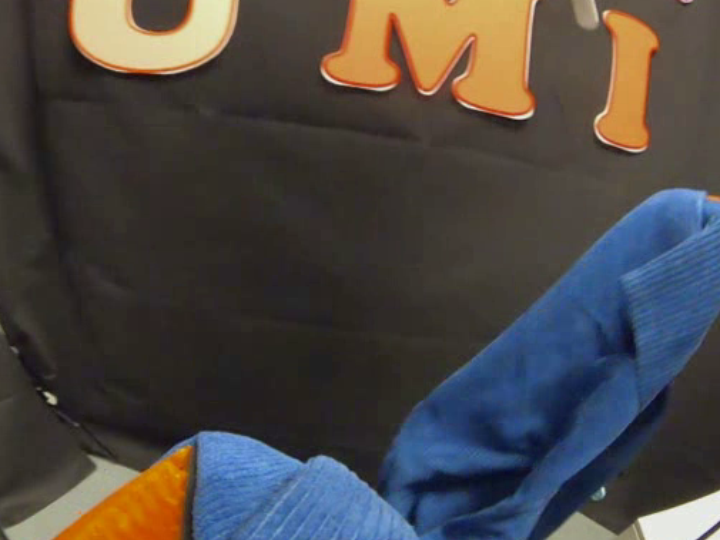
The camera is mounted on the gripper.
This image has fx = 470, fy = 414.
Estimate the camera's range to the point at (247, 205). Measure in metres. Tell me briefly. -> Estimated at 0.68 m.
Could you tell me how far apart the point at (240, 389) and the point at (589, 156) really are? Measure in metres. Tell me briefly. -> About 0.80 m apart.
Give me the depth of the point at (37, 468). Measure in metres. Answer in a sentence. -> Its depth is about 0.77 m.
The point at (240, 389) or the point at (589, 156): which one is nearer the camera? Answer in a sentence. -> It's the point at (589, 156).
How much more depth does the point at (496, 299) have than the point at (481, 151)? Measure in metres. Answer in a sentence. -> The point at (496, 299) is 0.13 m farther back.
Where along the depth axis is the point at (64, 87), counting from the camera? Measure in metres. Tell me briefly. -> Around 0.56 m.
